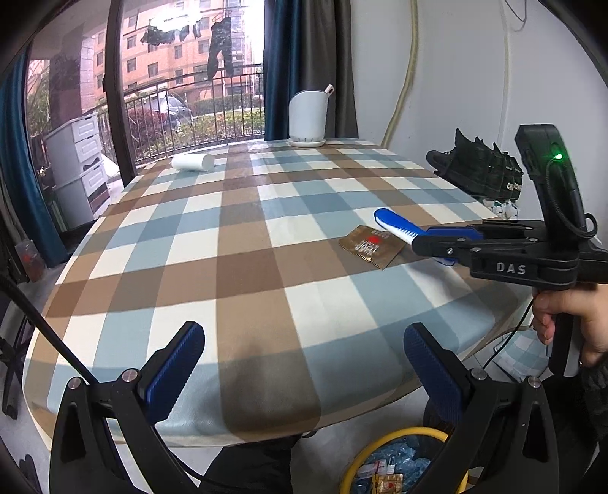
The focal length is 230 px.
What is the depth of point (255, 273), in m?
0.225
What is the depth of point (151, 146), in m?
2.447
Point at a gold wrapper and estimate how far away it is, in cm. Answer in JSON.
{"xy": [370, 245], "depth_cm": 25.9}
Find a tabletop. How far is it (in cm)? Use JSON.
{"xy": [247, 235], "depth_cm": 27.7}
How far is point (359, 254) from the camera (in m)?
0.248
